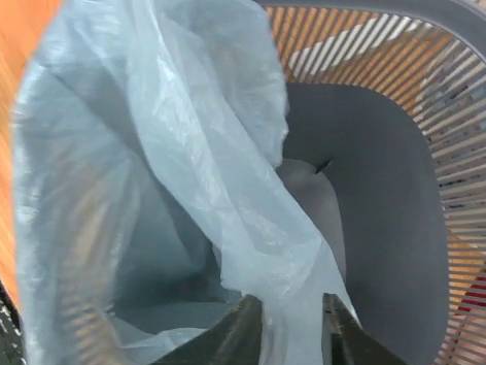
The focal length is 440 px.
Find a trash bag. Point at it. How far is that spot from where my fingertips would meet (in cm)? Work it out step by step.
Where the fingertips would meet: at (291, 303), depth ≈ 14.9 cm
Trash bag: at (166, 227), depth ≈ 23.9 cm
Forward = object depth − fingertip depth = 23.9 − 14.9 = 9.0 cm
Right of the fingertips ≈ -7.1 cm
Down from the fingertips ≈ -2.9 cm
Distance = √(forward² + right² + down²) = √(9.0² + (-7.1)² + (-2.9)²) = 11.8 cm
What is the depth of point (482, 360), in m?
0.494
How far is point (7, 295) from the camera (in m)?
0.427
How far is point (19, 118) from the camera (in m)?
0.158
